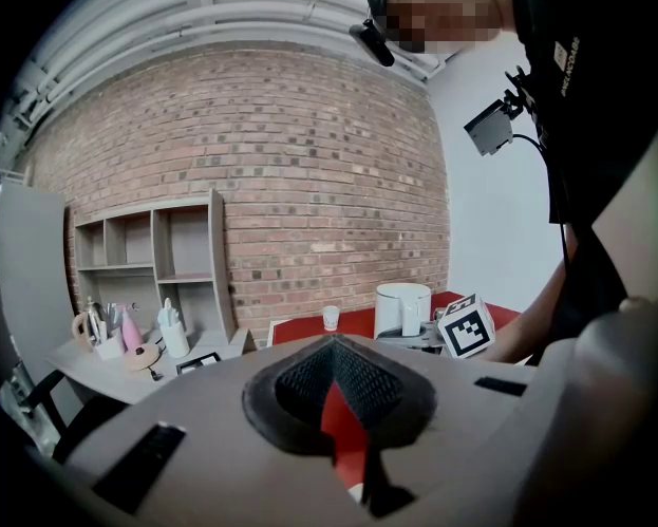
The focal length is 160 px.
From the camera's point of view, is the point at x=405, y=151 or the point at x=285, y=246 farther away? The point at x=405, y=151, it's more distant.
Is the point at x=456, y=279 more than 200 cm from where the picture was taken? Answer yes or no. no
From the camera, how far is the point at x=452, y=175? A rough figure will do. About 94 cm.
